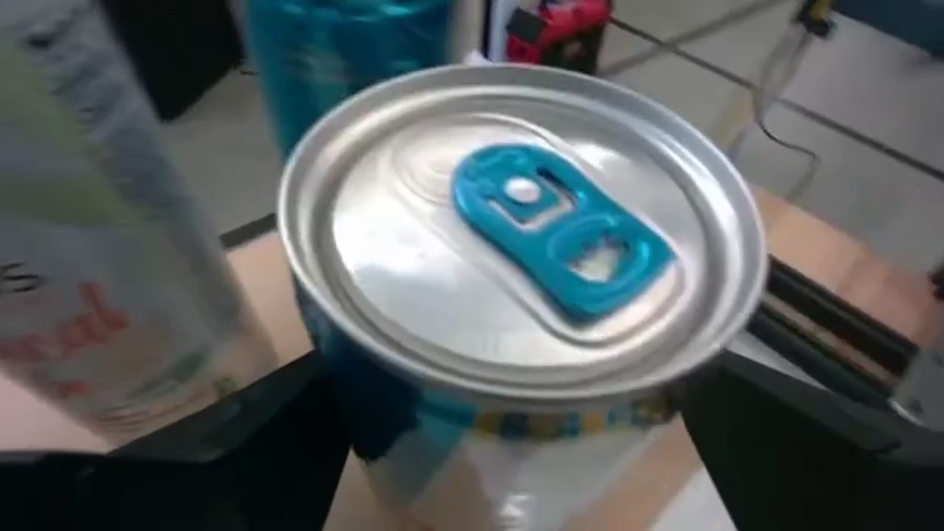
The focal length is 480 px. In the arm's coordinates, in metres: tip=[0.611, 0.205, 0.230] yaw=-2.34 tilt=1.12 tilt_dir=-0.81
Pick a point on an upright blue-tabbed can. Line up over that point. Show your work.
Upright blue-tabbed can: pixel (519, 280)
Spot straight below the gripper: (520, 353)
Gap right in the image ~ -0.007 m
Gap up in the image ~ -0.015 m (as if seen from straight overhead; perspective puts the point's pixel above the landing spot)
Image right, in the arm's axes = (cos(yaw), sin(yaw)) = (cos(-2.34), sin(-2.34)) = (-0.696, -0.718)
Image up, in the arm's axes = (-sin(yaw), cos(yaw)) = (0.718, -0.696)
Move = gap right * image right + gap up * image up = -0.007 * (-0.696, -0.718) + (-0.015) * (0.718, -0.696) = (-0.006, 0.015) m
Target = tip + move = (0.611, 0.205) + (-0.006, 0.015) = (0.605, 0.220) m
Length of the move = sqrt((-0.006)**2 + 0.015**2) = 0.016 m
Already lined up (within 0.02 m)? 0.016 < 0.02, so yes
